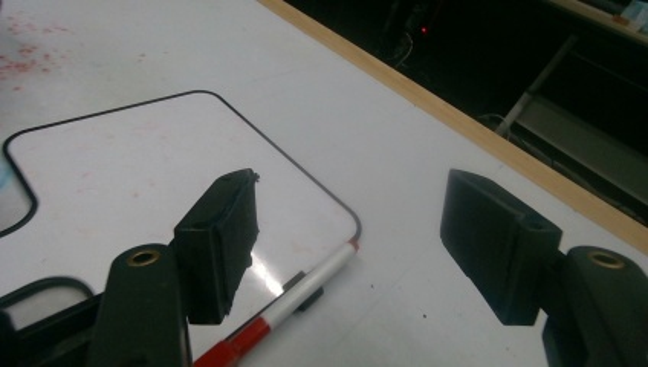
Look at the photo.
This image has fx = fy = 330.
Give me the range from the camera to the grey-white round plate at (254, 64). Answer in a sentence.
No grey-white round plate in view, so I can't say.

depth from camera for the surface at (491, 22)
Answer in a sentence.
The surface at (491, 22) has a depth from the camera of 57.0 in.

Point to a marker.
(292, 306)

What's the distance from my viewpoint to the surface at (570, 45)? Answer in a sentence.
The camera's distance to the surface at (570, 45) comes out to 49.9 in.

Point to a whiteboard.
(155, 170)

